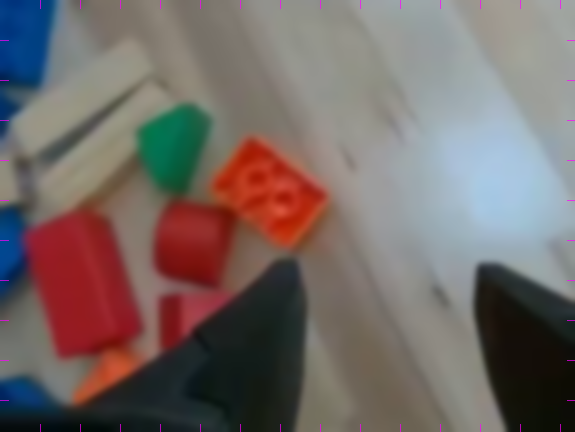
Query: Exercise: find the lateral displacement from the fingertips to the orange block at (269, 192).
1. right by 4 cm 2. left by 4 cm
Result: 2. left by 4 cm
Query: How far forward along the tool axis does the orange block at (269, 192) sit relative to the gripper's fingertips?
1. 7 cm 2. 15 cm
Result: 2. 15 cm
